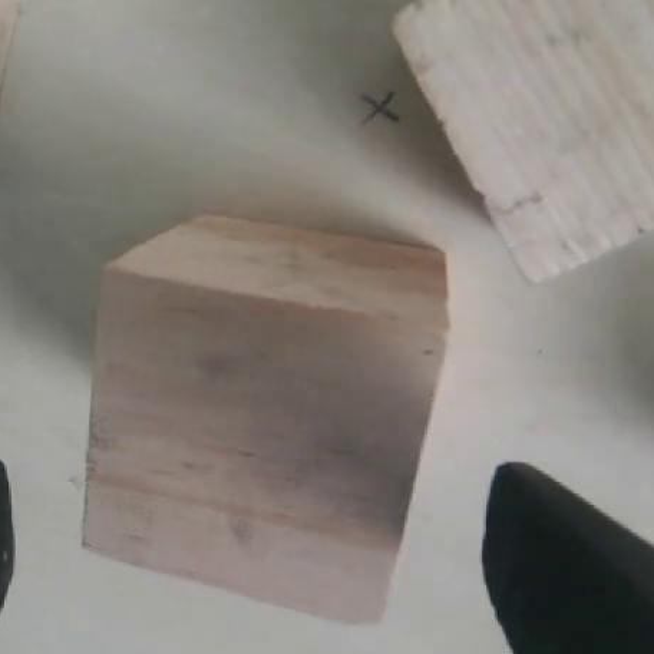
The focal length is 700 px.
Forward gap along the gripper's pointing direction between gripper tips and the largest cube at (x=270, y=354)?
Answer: Roughly 0.008 metres ahead of the tips.
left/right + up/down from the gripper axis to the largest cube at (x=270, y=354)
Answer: You'd move 0.004 metres to the right and 0.024 metres up.
